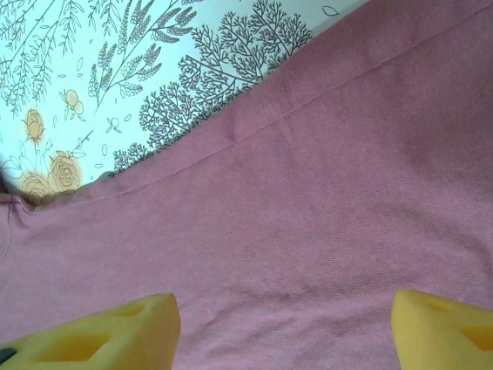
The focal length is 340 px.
How far off are the gripper fingertips from the maroon cloth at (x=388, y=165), in centimeters?

7.3cm

